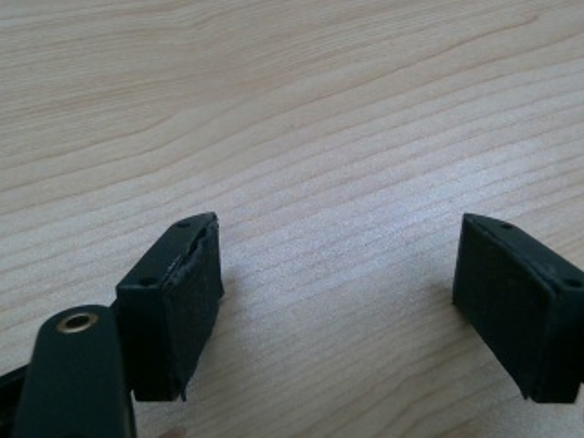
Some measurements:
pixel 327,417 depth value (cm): 9
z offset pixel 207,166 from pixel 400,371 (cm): 3
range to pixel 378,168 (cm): 13
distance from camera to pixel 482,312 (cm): 8
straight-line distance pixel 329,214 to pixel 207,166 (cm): 4
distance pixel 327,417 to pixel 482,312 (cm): 4
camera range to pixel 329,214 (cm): 12
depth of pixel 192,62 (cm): 15
